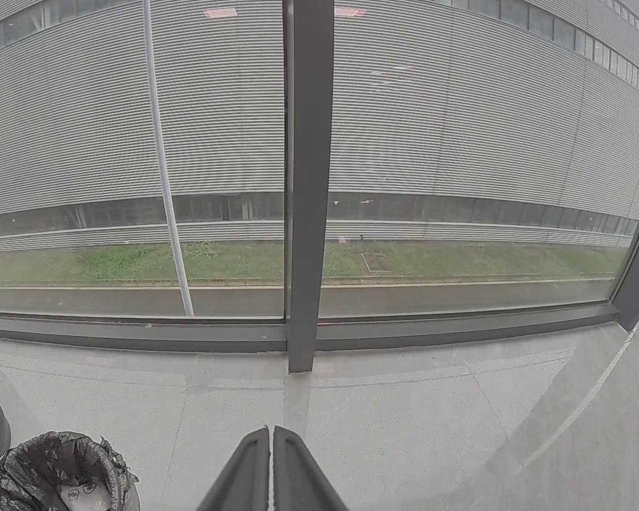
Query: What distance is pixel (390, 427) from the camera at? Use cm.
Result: 63.3 centimeters
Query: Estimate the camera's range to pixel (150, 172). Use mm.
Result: 624 millimeters
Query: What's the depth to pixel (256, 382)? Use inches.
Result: 28.2 inches
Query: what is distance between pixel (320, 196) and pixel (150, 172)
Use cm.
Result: 42.7 centimeters
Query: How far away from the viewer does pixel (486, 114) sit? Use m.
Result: 0.638 meters
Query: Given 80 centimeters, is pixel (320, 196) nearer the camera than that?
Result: yes
